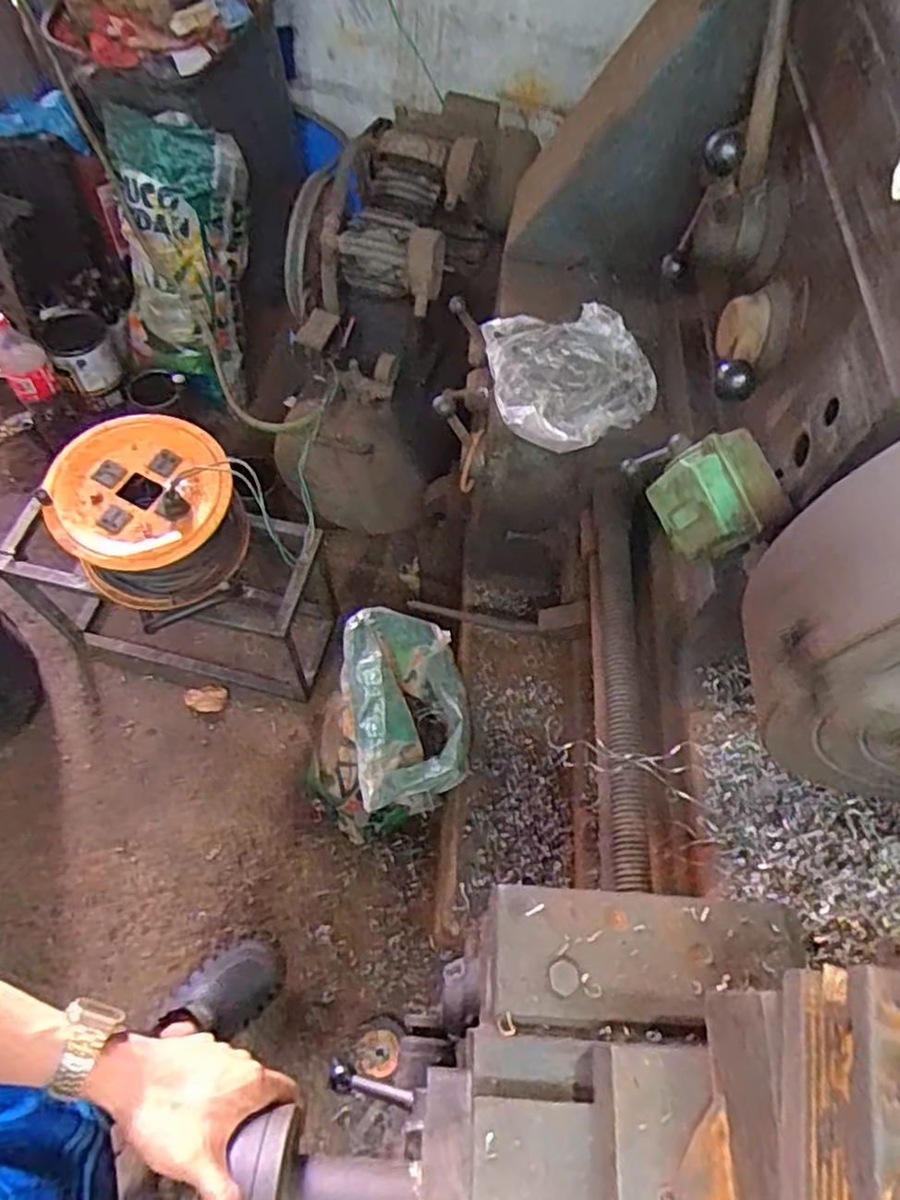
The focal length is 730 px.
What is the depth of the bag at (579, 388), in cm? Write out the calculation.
Edges: (493, 394), (650, 364)
Physical size ≈ 20.3 cm
Size in pixels = sqrt((650 - 493)^2 + (394 - 364)^2) = 160 px
Depth = focal length * physical size / size in pixels = 730 * 20.3 / 160 = 92.6 cm
